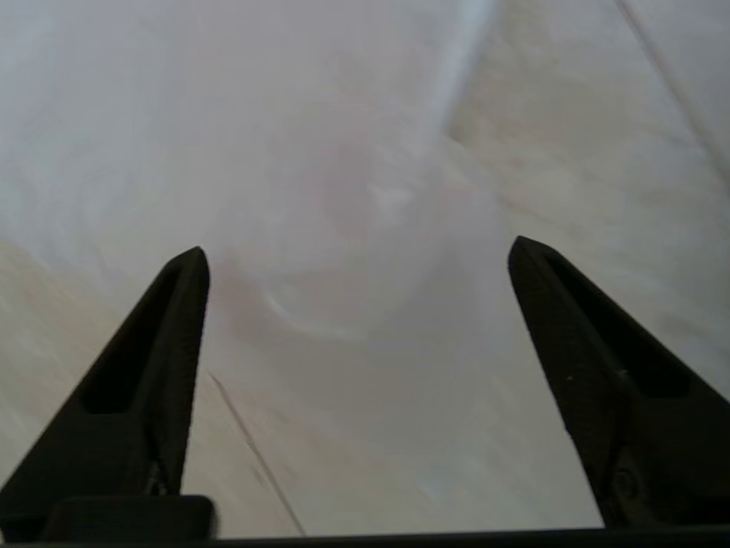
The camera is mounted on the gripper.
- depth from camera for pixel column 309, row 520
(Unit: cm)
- 32.1 cm
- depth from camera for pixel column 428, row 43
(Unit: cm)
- 31.0 cm
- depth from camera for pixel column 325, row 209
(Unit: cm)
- 31.3 cm
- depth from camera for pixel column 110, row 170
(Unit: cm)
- 31.3 cm
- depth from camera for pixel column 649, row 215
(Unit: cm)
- 31.4 cm
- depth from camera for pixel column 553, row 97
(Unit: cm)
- 32.0 cm
